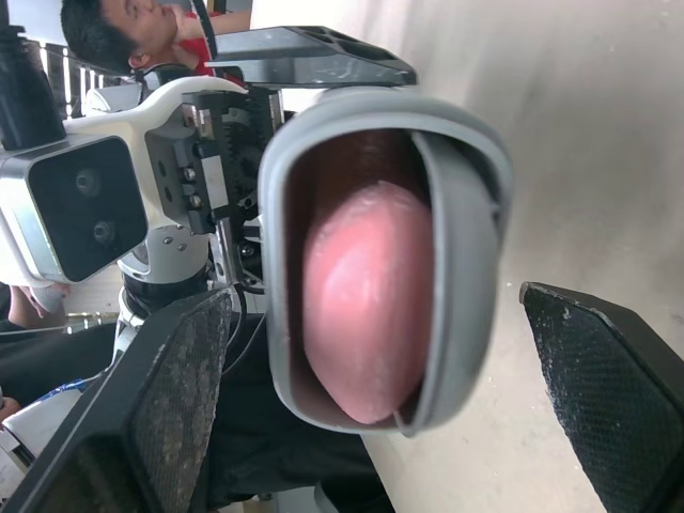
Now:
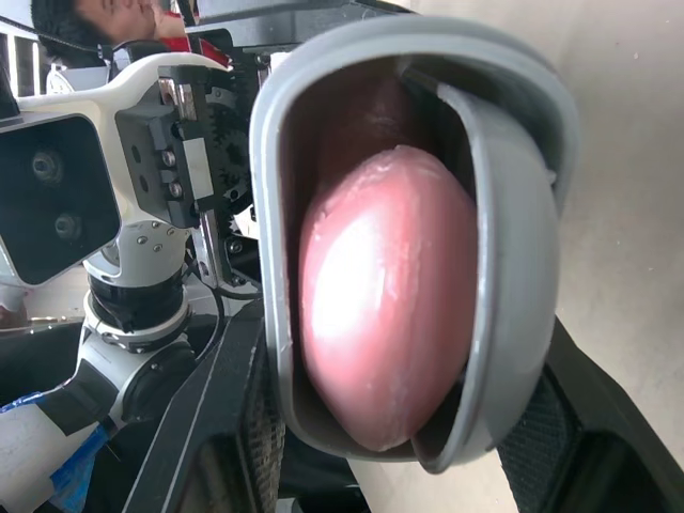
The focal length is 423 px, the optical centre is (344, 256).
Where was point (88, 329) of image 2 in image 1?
[122, 323]
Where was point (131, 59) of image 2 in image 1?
[160, 81]
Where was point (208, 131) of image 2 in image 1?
[225, 149]
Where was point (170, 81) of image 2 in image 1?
[192, 107]
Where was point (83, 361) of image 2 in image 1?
[119, 352]
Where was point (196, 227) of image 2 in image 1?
[213, 232]
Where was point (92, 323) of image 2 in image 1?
[126, 316]
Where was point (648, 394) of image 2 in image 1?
hidden
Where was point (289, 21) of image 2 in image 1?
[289, 65]
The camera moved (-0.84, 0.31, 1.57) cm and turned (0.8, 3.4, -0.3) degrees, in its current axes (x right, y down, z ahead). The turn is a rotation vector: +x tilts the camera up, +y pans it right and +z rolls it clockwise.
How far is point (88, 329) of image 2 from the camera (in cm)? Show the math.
In image 1: (122, 323)
Lens distortion: small
With the camera's turn undone = (122, 323) rotated by (-0.8, -3.4, 0.3) degrees = (88, 330)
Parallax in y = 330 − 329 = 1 px, too small to triangulate
Estimated depth ≈ 31.5 cm
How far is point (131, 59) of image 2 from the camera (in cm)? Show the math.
In image 1: (160, 81)
Lens distortion: small
With the camera's turn undone = (160, 81) rotated by (-0.8, -3.4, 0.3) degrees = (131, 82)
Parallax in y = 82 − 59 = 23 px
Pixels from centre = 82 − 256 = -174 px
Depth = (focal length × move down − pixels from centre × move ahead) ÷ parallax = (423 × 0.31 − (-174) × 1.57) ÷ 23 = (131.13 − (-273.18)) ÷ 23 = 404.31 ÷ 23 = 17.6 cm
